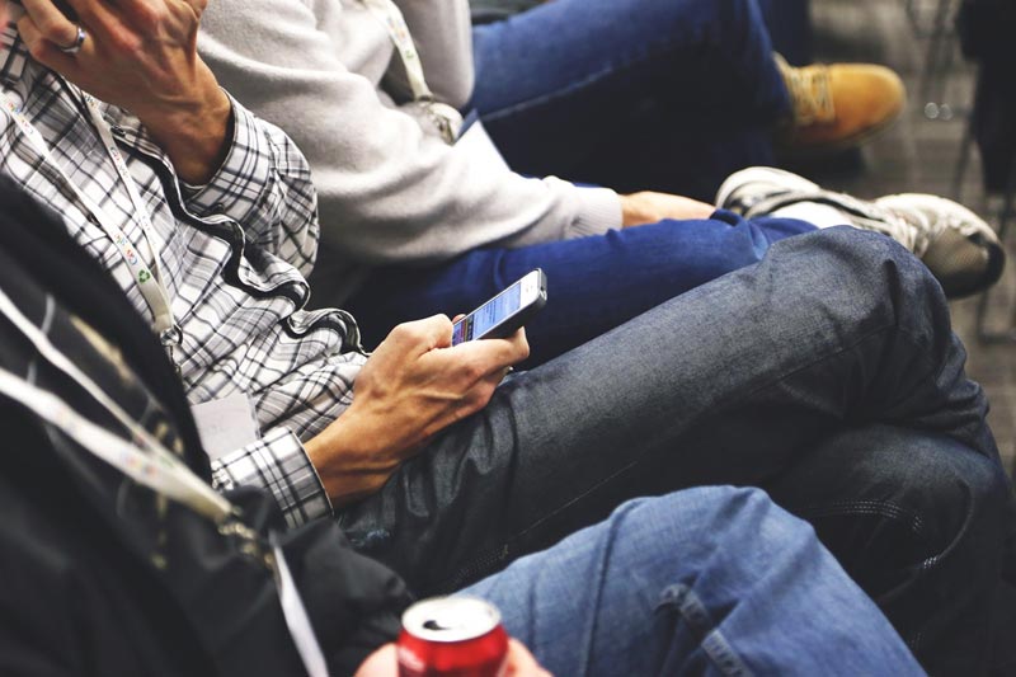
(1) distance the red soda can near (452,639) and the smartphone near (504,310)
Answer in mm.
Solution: Approx. 478 mm.
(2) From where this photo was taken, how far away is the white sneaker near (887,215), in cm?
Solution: Approx. 189.2 cm.
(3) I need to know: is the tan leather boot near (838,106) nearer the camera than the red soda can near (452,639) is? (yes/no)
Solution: No.
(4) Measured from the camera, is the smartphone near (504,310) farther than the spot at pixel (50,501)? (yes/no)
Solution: Yes.
